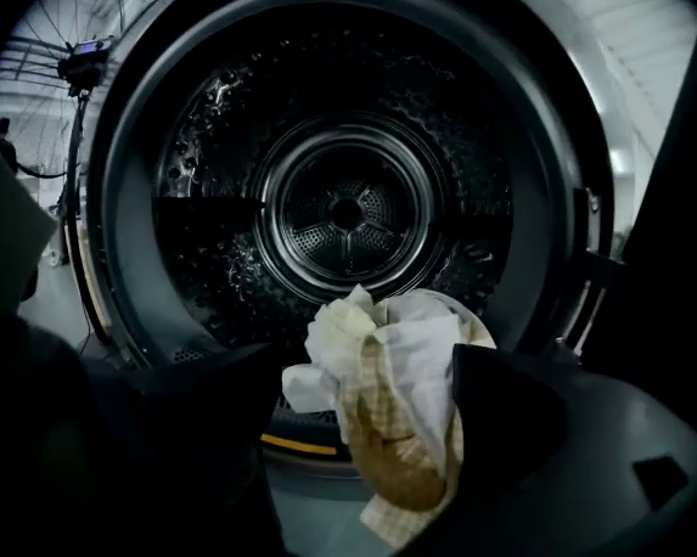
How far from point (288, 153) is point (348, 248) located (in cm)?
33.1

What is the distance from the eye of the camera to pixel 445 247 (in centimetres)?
46.0

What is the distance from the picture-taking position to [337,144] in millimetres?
437

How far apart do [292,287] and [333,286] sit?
5.00 inches

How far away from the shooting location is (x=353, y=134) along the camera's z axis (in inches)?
16.45

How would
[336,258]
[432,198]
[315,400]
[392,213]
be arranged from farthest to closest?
1. [336,258]
2. [392,213]
3. [432,198]
4. [315,400]

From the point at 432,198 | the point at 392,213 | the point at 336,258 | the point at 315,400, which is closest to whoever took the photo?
the point at 315,400

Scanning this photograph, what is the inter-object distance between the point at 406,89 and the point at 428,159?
0.622 ft

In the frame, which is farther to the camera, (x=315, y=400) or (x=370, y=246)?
(x=370, y=246)

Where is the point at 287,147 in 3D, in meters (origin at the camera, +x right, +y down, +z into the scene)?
(-0.180, -0.366, 0.439)

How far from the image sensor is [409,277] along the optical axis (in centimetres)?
52.5

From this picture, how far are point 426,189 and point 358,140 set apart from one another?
0.769 feet

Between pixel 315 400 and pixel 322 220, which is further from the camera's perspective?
pixel 322 220

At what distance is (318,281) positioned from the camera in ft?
1.885

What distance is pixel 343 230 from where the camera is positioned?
1.745 ft

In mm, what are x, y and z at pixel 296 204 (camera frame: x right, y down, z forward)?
(-160, -218, 518)

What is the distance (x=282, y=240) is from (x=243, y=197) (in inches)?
6.63

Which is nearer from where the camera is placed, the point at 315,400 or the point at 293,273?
the point at 315,400

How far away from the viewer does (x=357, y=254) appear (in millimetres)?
549

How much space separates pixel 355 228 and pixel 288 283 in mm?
265

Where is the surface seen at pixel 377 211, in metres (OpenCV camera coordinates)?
(0.083, -0.194, 0.502)

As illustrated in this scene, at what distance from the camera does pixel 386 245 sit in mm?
529

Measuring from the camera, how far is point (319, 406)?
116mm
